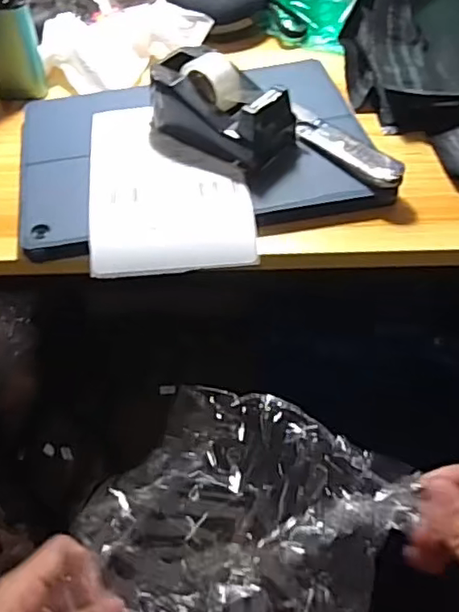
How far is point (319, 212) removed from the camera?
38.0 cm

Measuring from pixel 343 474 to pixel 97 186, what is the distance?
221 millimetres

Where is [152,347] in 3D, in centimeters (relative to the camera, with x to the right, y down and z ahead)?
(-16.0, 7.7, 120.4)

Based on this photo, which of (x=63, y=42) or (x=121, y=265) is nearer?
(x=121, y=265)

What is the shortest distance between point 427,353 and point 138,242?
0.49m

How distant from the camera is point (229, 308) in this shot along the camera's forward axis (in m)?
1.25

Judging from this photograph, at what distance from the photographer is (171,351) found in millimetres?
1220

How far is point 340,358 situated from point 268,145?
469 millimetres

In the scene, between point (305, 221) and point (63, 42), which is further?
point (63, 42)

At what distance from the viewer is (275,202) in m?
0.37

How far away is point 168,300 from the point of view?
1211mm

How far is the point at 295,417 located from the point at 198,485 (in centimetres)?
6.6

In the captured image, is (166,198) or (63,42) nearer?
(166,198)

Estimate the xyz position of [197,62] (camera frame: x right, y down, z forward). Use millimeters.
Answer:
(-21, -164, 374)

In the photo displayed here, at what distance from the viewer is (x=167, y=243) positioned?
35.7cm

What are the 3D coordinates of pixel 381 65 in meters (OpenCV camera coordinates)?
(0.111, -0.180, 0.434)

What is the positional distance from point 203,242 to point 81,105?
0.17 meters

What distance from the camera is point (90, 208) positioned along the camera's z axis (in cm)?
35.9

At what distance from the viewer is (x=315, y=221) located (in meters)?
0.38

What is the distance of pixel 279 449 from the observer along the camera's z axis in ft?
1.09

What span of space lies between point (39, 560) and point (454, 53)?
1.472ft
